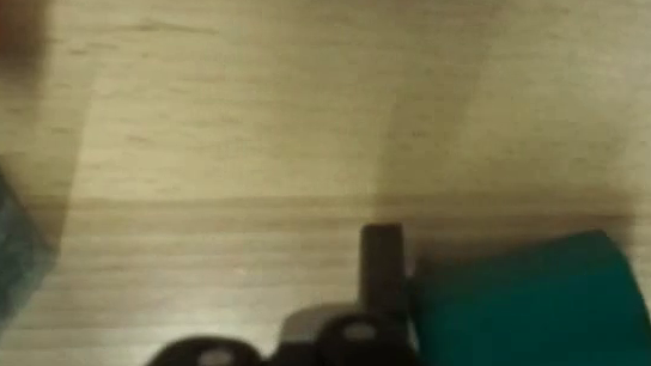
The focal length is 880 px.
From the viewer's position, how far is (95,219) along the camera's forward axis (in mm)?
170

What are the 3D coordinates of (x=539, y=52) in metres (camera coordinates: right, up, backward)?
(0.039, 0.024, -0.159)

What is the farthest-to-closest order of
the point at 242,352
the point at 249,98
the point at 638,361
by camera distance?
the point at 249,98 > the point at 638,361 > the point at 242,352

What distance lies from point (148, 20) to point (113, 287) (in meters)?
0.052

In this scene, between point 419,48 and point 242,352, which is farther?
point 419,48

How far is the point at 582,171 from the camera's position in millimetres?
166

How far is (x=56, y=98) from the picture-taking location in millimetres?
164

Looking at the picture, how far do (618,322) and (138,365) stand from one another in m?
0.095

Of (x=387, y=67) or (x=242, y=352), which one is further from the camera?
(x=387, y=67)

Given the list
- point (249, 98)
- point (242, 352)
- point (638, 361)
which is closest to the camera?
point (242, 352)

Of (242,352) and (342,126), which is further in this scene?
(342,126)

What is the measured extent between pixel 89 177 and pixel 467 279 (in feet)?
0.238

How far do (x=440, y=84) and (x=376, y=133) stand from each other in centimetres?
1.5

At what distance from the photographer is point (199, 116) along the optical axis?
164 mm

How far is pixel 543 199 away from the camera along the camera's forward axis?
167 mm

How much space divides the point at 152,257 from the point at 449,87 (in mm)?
65

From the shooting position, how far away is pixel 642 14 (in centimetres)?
15.7

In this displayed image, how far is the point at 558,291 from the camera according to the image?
0.148 m

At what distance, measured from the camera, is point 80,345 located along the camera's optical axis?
0.585ft

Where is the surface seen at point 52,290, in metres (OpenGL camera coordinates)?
(-0.053, -0.021, -0.175)

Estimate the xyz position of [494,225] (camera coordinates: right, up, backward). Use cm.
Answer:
(3.3, -0.8, -16.9)

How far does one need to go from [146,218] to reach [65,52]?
0.109ft

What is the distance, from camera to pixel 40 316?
0.579ft
